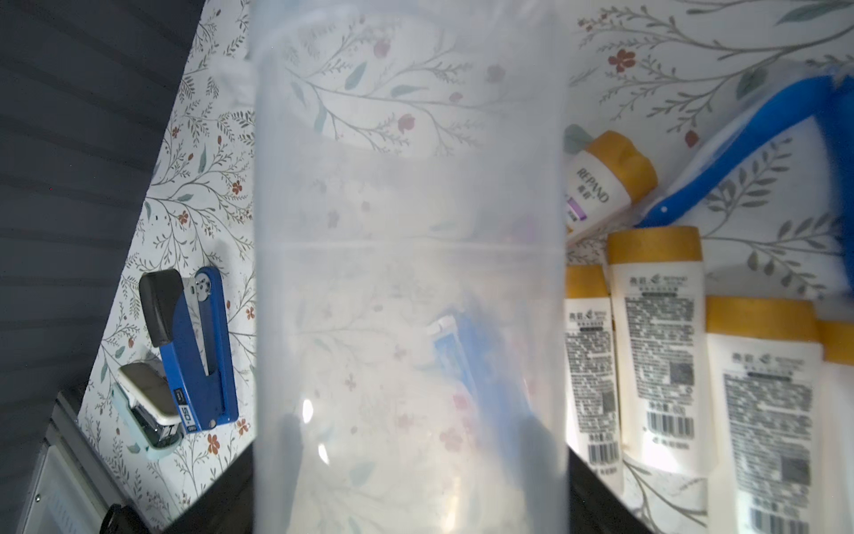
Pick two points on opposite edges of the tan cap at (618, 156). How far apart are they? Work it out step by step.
True size ≈ 4.2 cm
Edges: (600, 135), (649, 191)
Size in the image = √((649 - 600)² + (191 - 135)²) = 74 px
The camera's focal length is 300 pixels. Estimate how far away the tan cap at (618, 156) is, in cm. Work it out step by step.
Depth = focal length · true size / size in the image = 300 · 4.2 / 74 = 17.0 cm
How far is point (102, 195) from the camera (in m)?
0.400
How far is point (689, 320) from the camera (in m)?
0.159
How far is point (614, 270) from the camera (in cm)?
17.5
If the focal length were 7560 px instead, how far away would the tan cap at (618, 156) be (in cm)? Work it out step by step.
Depth = focal length · true size / size in the image = 7560 · 4.2 / 74 = 429.1 cm
